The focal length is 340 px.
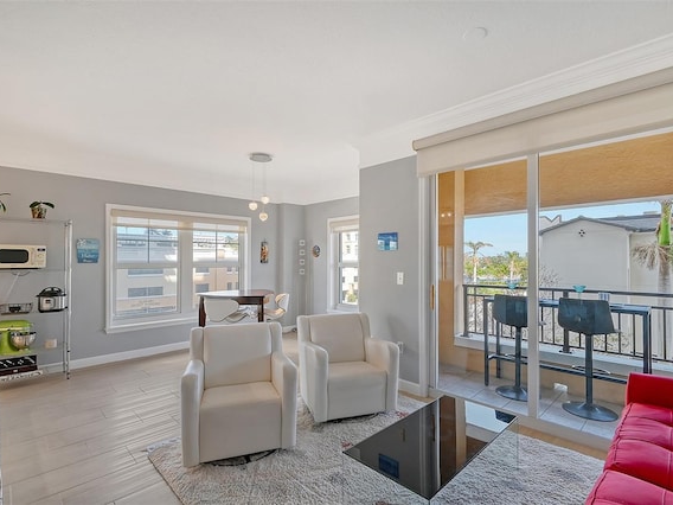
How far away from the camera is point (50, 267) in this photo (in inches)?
162

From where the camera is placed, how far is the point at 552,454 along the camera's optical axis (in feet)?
7.80

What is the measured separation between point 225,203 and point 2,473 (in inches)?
166

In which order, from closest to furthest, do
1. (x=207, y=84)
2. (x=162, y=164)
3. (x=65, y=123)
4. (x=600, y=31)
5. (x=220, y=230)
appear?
(x=600, y=31), (x=207, y=84), (x=65, y=123), (x=162, y=164), (x=220, y=230)

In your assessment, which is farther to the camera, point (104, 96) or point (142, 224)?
point (142, 224)

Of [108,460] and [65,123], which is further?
[65,123]

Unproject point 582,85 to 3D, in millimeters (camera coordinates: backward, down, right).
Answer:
(-2492, -1201, 1771)

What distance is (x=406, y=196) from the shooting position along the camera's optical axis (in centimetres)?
359

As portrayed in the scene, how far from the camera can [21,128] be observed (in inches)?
136

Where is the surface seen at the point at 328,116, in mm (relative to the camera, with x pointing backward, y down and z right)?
(-3249, -1286, -74)

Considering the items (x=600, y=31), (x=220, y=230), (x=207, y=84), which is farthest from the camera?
(x=220, y=230)

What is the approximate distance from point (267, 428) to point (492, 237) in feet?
8.17

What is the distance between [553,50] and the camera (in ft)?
7.35

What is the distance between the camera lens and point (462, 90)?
277cm

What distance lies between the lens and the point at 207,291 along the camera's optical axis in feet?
18.4

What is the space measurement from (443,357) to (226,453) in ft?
7.36

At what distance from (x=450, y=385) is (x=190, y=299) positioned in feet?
13.1

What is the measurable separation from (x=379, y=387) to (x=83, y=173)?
14.7 feet

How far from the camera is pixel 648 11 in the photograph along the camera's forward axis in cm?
190

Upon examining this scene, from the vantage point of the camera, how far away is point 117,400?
3321 millimetres

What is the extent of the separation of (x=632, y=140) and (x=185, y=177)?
17.2ft

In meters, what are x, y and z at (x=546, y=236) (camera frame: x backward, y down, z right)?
(-2.88, -0.13, 1.75)
